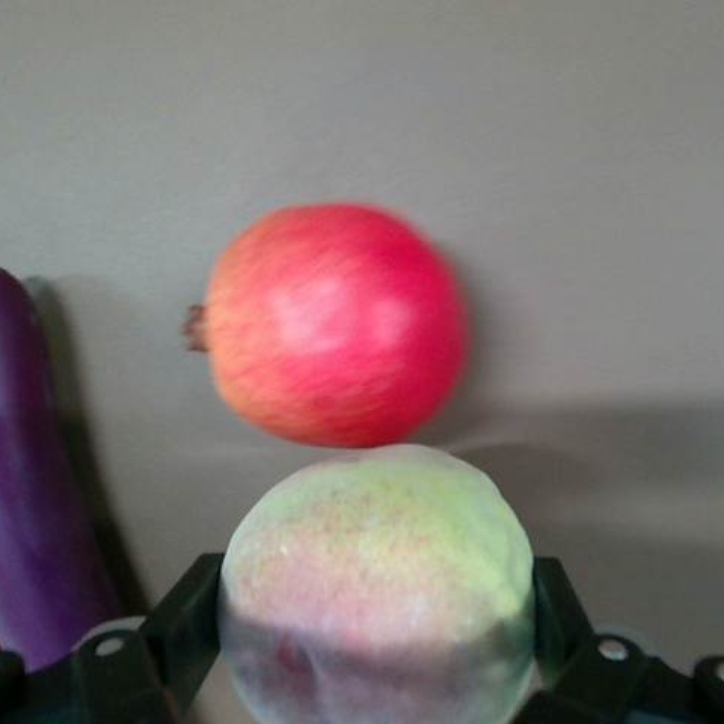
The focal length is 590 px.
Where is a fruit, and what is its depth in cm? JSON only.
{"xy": [377, 595], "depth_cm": 11.6}
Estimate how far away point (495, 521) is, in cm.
13.2
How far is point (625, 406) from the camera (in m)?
0.21
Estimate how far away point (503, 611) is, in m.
0.12
